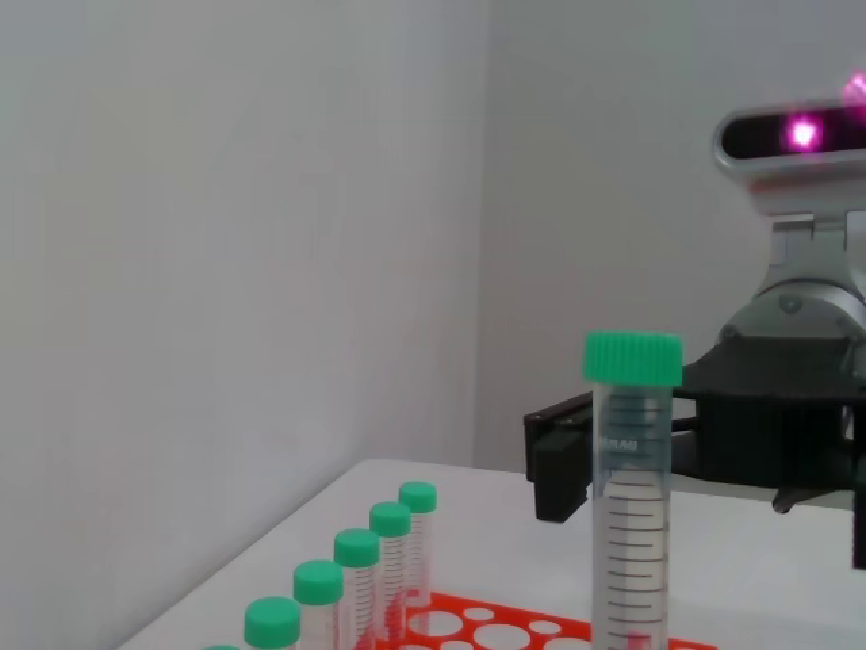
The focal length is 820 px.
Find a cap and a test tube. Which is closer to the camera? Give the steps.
Cap: pixel (272, 622), depth ~ 31.2 cm
Test tube: pixel (317, 578), depth ~ 34.7 cm
Depths: 31.2 < 34.7
Closer to the camera: cap
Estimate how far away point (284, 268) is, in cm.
67.7
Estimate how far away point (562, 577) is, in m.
0.623
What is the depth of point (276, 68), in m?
0.641
